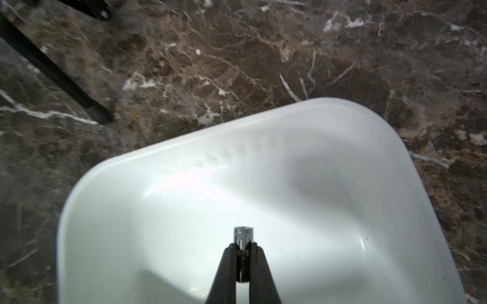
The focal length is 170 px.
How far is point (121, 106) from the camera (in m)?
0.215
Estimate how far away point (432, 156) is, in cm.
16.2
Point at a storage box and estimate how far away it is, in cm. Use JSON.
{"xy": [184, 140], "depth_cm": 13.7}
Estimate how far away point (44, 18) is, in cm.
25.6
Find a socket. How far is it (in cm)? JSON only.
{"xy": [243, 234], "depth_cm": 9.8}
